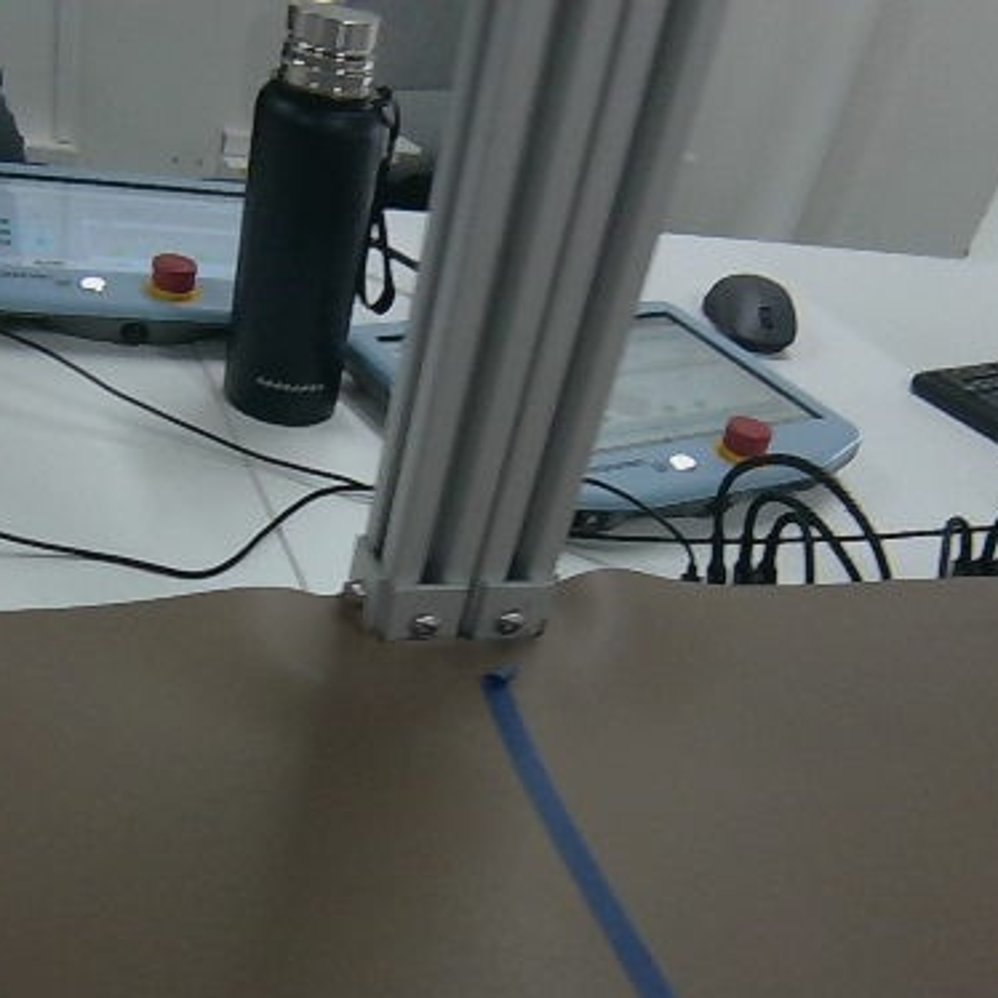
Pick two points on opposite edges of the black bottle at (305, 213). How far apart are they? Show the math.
Actual size ~ 6.8 cm
Edge pixels: (245, 206), (367, 221)
Size in pixels = sqrt((367 - 245)**2 + (221 - 206)**2) = 123 px
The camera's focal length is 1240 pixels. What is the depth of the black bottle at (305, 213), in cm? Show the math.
Distance from the camera = focal length * actual size / size in pixels = 1240 * 6.8 / 123 = 68.6 cm
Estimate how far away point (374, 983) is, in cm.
31.6
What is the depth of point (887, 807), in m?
0.411
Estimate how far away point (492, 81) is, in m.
0.315
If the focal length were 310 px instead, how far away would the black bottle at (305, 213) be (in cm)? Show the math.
Distance from the camera = focal length * actual size / size in pixels = 310 * 6.8 / 123 = 17.1 cm
